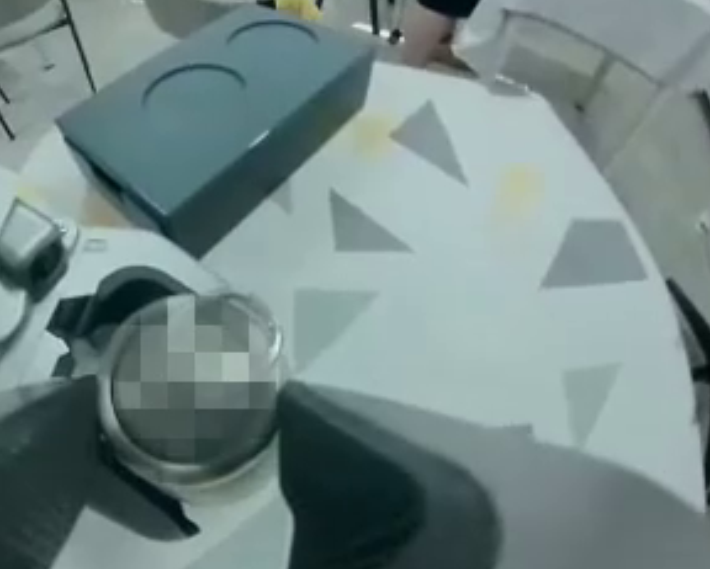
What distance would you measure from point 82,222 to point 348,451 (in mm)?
277

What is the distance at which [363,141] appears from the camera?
0.33 m

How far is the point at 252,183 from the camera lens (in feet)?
0.80

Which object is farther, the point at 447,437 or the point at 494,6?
the point at 494,6

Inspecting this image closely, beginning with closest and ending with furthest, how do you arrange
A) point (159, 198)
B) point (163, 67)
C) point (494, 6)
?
point (159, 198) < point (163, 67) < point (494, 6)

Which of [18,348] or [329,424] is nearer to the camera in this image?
[329,424]

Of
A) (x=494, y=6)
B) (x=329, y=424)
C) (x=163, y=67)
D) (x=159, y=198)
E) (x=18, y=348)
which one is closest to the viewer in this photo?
(x=329, y=424)

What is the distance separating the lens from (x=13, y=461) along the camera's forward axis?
0.170 feet

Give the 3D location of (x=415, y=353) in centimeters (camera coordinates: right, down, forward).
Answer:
(3.9, 4.4, 25.5)

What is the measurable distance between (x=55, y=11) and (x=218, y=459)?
5.445 feet

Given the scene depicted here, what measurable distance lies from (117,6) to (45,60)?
29.45 inches

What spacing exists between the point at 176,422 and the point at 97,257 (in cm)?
9.1

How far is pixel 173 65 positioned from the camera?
0.24 m

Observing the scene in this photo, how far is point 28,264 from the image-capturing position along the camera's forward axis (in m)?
0.10

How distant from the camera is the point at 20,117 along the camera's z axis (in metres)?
1.06

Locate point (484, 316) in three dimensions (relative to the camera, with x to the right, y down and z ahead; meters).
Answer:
(0.090, 0.023, 0.277)

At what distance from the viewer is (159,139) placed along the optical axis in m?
0.20

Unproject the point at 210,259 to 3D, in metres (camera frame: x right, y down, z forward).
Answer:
(-0.100, -0.015, 0.251)

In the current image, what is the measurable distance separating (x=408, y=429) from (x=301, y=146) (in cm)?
24.6

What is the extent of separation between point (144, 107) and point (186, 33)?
0.65 metres

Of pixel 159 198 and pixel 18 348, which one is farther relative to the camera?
pixel 159 198

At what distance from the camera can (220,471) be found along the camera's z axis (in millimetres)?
88

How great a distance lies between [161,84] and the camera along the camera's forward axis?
23.1 cm
